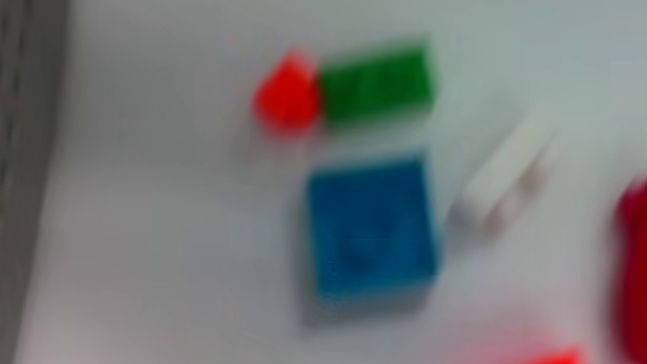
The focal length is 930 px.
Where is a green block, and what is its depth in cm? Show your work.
Position in the image: (381, 84)
Edges: (322, 97), (430, 75)
Span in pixels = sqrt((430 - 322)^2 + (97 - 75)^2) = 110 px
Actual span: about 3.1 cm
Depth = focal length * actual span / span in pixels = 930 * 3.1 / 110 = 26.2 cm
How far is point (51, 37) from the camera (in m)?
0.250
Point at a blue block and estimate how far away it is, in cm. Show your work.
Position in the image: (372, 210)
Edges: (362, 168), (380, 292)
Span in pixels = sqrt((380 - 362)^2 + (292 - 168)^2) = 125 px
Actual span: about 3.4 cm
Depth = focal length * actual span / span in pixels = 930 * 3.4 / 125 = 25.3 cm
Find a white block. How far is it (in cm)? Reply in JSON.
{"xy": [514, 172], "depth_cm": 25.0}
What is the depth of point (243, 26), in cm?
27.6
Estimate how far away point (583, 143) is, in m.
0.268
